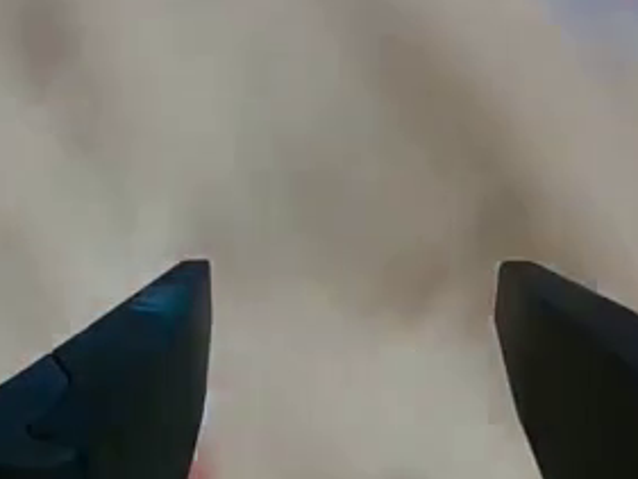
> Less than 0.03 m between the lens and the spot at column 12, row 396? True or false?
false
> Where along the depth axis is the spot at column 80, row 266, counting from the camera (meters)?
0.260 m
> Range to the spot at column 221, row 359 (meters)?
0.263 m
